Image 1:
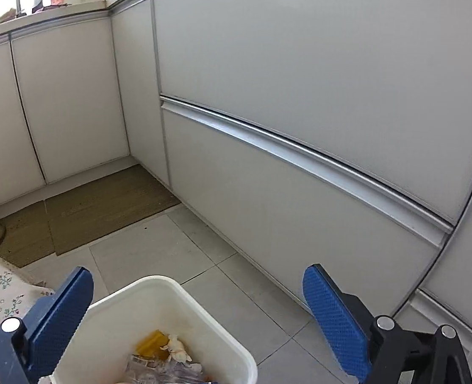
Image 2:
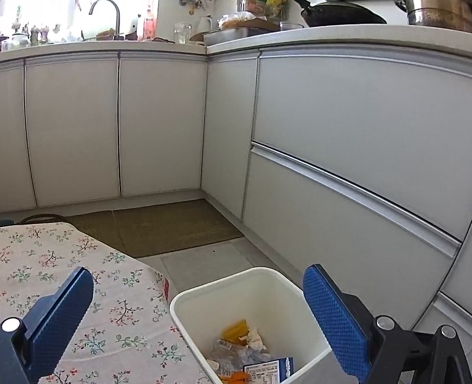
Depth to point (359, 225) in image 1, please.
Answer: Approximately 34.6 cm
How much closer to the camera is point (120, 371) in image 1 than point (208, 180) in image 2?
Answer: 85.8 cm
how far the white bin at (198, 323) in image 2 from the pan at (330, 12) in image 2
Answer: Approximately 96.0 cm
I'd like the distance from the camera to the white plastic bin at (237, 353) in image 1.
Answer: Approximately 26.4 cm
